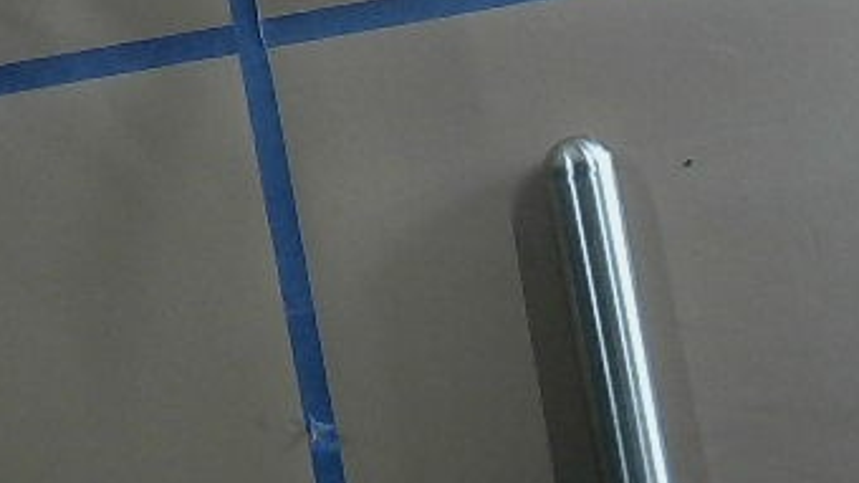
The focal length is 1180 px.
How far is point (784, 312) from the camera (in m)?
0.391
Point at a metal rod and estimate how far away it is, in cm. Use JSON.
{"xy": [592, 221], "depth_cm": 37.6}
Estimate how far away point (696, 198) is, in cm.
39.0
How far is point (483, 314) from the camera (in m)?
0.389
